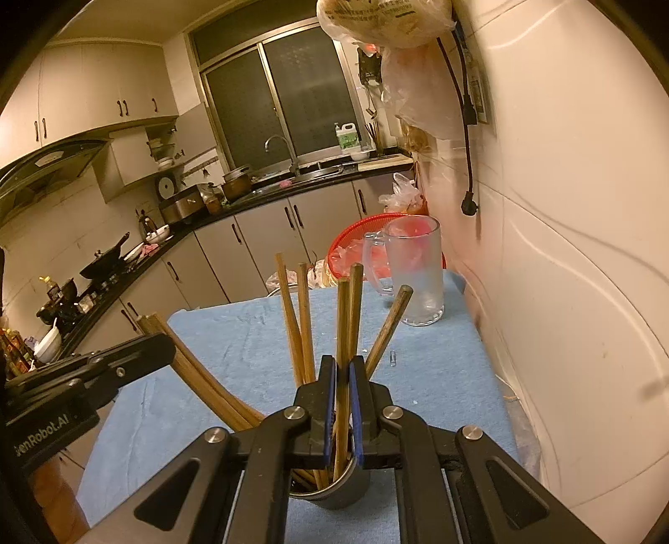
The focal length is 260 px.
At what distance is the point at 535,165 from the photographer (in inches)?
8.90

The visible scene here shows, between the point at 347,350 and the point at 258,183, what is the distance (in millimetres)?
1973

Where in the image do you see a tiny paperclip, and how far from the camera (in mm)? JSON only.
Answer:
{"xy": [392, 357], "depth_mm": 337}

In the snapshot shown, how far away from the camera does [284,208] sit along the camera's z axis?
1.364 metres

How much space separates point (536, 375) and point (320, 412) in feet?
1.336

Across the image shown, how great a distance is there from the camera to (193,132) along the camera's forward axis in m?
1.518

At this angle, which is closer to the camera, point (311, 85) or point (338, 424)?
point (338, 424)

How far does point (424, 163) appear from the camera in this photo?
905mm

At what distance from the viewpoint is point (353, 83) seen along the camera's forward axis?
1.310m

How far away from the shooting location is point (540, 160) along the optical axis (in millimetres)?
213

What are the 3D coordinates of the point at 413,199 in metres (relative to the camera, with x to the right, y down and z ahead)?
(0.337, -0.424, 1.056)

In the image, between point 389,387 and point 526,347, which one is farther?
point 526,347

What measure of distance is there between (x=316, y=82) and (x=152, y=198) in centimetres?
155.9

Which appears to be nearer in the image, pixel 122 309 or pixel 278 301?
pixel 278 301

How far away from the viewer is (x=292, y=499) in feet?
0.671

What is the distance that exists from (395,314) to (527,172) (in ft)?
1.033

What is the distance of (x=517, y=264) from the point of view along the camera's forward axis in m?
0.358

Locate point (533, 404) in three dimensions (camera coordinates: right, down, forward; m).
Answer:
(0.327, 0.183, 0.306)
